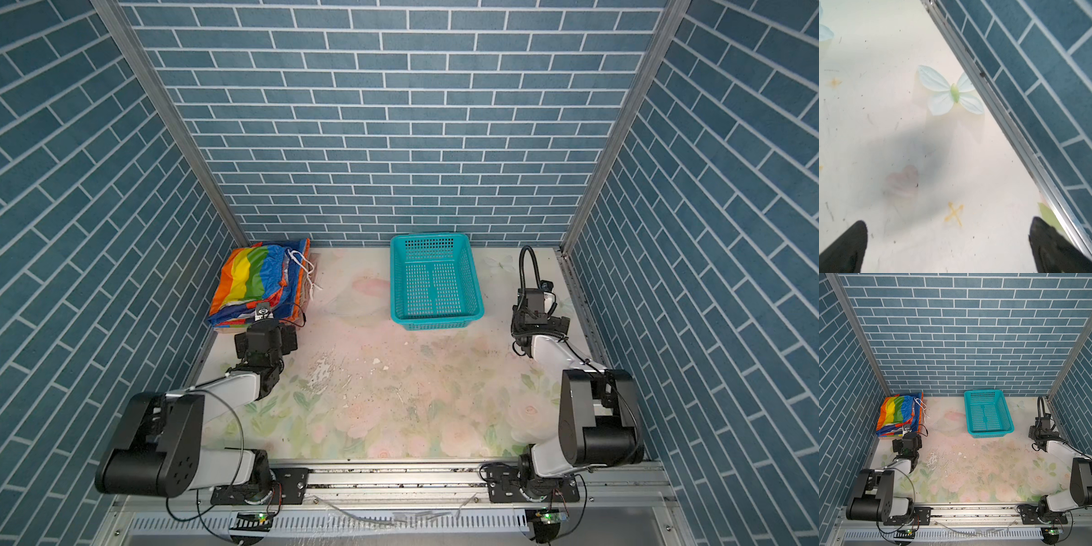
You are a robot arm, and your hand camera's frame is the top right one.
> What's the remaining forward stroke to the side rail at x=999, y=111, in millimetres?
218mm.
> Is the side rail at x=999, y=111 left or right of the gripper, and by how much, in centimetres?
Right by 10.0cm.
